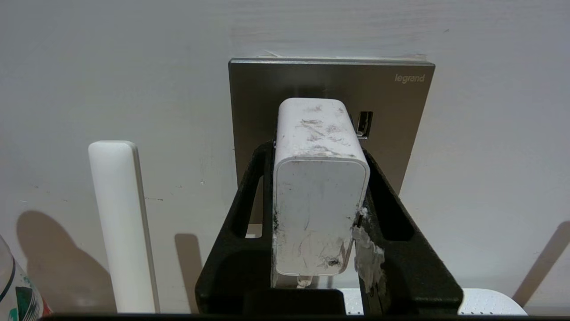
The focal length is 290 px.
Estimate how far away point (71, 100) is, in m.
0.137
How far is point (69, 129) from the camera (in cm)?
14.3
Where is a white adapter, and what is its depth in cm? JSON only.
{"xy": [321, 170], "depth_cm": 9.3}
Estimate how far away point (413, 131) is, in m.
0.140
